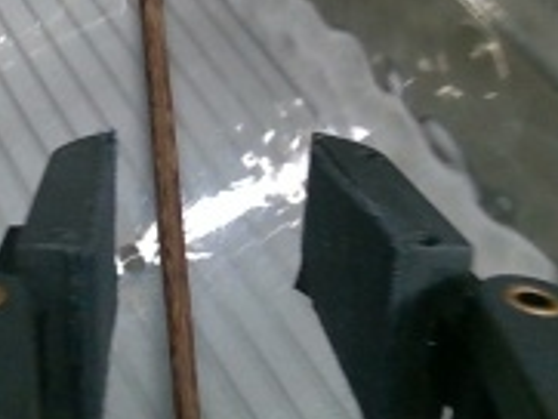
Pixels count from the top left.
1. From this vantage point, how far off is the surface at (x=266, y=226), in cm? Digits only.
19.6
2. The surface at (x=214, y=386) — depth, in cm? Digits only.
17.6
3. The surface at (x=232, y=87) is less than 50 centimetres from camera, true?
yep
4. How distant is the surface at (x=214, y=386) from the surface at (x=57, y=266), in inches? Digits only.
4.4
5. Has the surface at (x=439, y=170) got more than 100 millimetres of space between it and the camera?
yep
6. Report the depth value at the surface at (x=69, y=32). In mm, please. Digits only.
207
